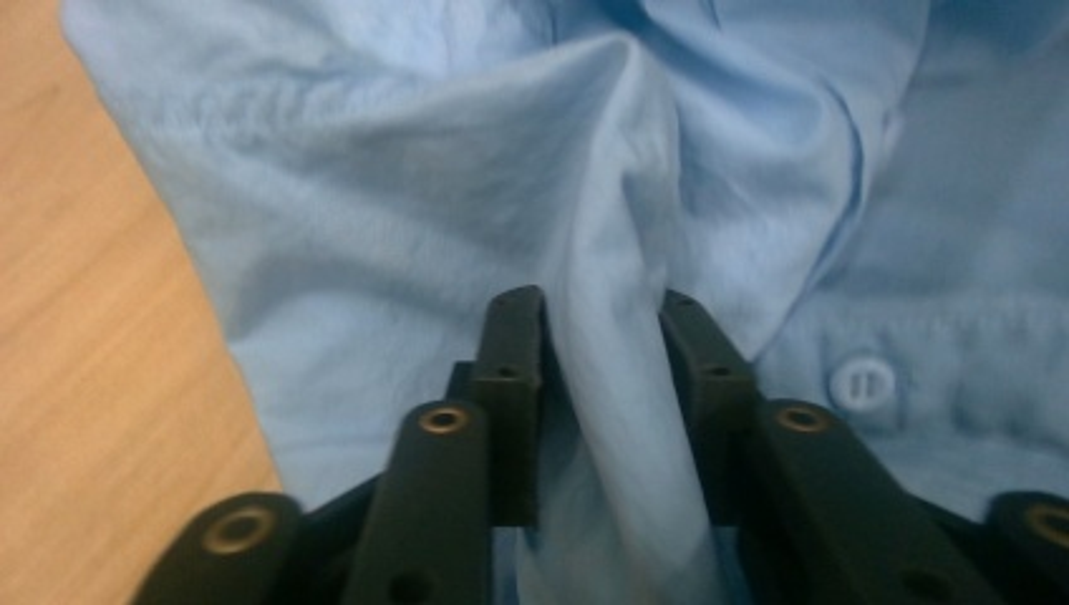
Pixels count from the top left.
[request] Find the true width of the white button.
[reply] Around 11 millimeters.
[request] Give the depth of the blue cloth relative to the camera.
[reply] Around 106 millimeters.
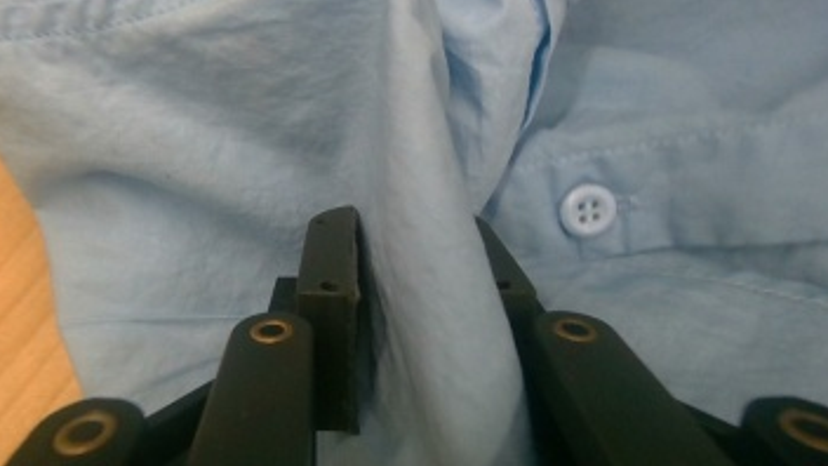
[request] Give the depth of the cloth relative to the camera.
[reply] Around 114 millimeters.
